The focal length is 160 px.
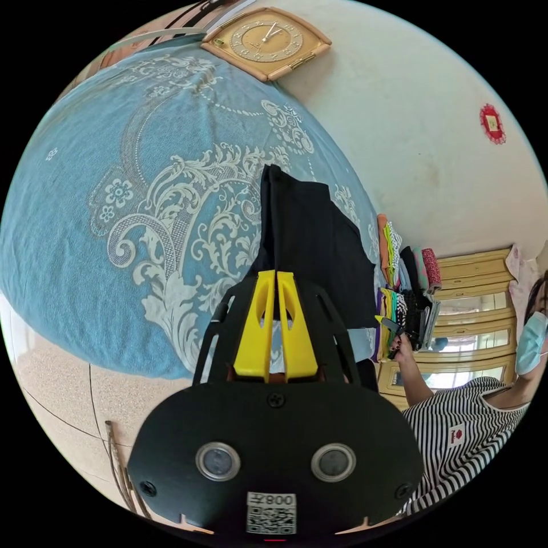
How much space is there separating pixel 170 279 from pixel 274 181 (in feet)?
0.846

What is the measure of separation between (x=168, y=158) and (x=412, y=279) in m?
1.677

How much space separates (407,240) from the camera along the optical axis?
1220mm

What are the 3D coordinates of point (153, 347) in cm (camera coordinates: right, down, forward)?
(-14.0, 7.8, 14.4)

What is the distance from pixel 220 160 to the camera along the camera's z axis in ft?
0.736

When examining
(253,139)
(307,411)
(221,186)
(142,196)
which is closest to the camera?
(307,411)

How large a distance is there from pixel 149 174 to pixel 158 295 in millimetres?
164

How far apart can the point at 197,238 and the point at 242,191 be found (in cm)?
12.3

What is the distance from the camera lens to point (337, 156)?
0.606 metres

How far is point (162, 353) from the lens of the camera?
14.9 cm

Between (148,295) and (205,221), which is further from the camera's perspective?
(205,221)

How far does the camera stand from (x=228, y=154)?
0.773 ft

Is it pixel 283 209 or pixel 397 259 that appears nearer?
pixel 283 209

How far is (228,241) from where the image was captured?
0.752 feet

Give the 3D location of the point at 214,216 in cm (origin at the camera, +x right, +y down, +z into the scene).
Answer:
(-8.9, -9.2, 21.5)

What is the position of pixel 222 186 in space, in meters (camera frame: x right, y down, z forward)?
(-0.085, -0.150, 0.227)

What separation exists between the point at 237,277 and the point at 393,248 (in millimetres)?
1069

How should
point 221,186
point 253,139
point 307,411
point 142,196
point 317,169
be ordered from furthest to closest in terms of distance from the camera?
1. point 317,169
2. point 253,139
3. point 221,186
4. point 142,196
5. point 307,411

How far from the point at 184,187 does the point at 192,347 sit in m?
0.217

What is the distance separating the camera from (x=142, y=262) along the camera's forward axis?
0.485 feet

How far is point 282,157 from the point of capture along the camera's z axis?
34.0 cm

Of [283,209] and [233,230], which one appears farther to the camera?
[283,209]

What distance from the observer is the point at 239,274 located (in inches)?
9.36
